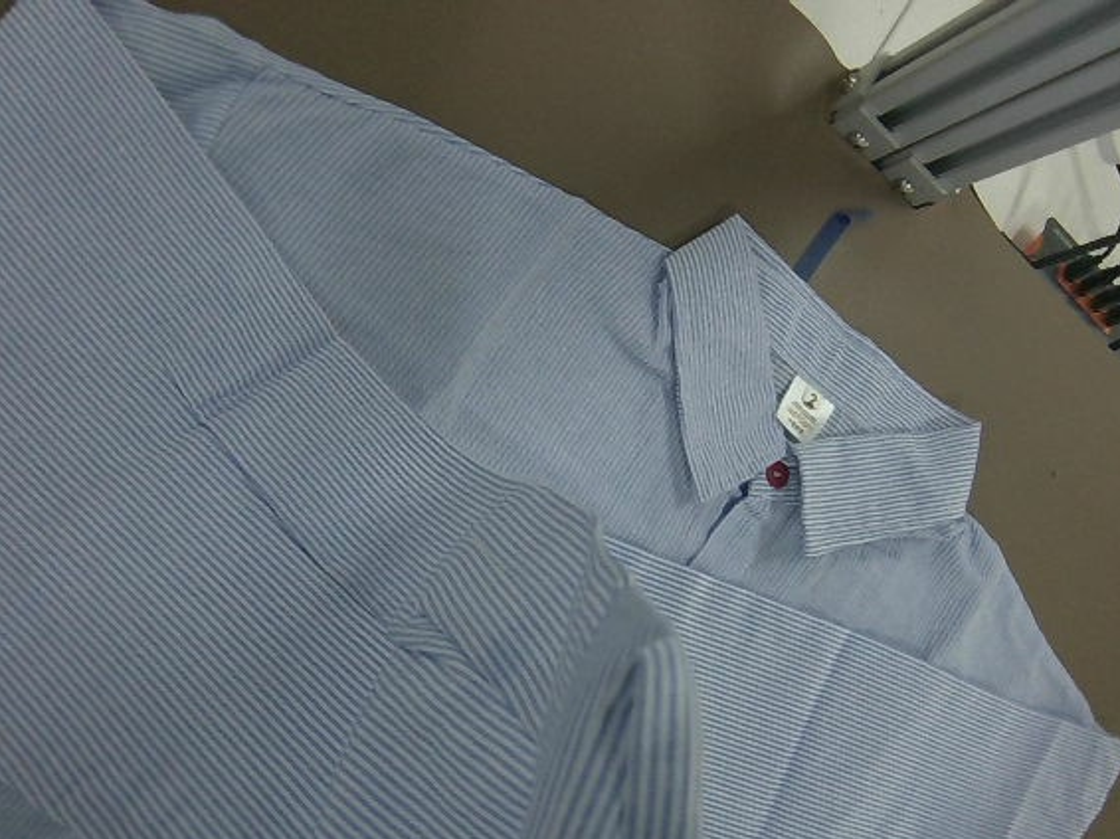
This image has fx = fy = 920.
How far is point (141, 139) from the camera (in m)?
0.322
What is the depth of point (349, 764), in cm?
30.7
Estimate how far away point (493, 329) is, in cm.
37.0
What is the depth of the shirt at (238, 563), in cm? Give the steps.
Actual size ≈ 17.6 cm
Edges: (11, 787), (402, 403)
Apparent size = √((402 - 11)² + (787 - 403)²) = 548 px
Depth = focal length · actual size / apparent size = 920 · 17.6 / 548 = 29.5 cm
